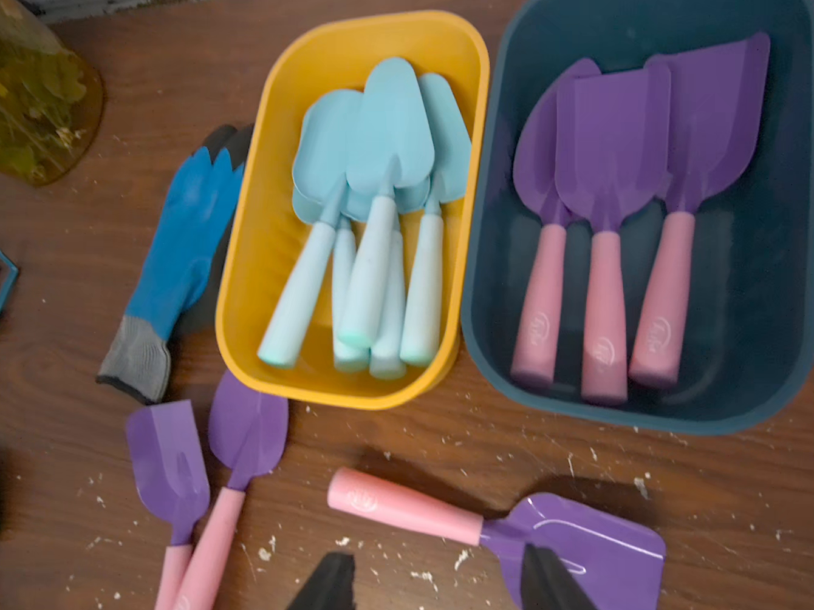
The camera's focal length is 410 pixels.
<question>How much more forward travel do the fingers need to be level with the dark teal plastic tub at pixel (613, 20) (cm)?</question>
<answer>~25.3 centimetres</answer>
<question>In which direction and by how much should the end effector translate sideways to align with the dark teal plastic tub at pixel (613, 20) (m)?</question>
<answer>right by 0.116 metres</answer>
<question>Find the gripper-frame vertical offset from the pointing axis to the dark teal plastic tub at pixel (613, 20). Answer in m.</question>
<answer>up by 0.143 metres</answer>
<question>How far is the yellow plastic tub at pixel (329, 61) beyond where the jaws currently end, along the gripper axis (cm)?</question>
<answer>~29.5 centimetres</answer>
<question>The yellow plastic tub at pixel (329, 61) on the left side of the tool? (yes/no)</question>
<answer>yes</answer>
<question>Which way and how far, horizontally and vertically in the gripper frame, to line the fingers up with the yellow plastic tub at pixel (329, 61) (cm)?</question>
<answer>left by 7.3 centimetres, up by 12.7 centimetres</answer>
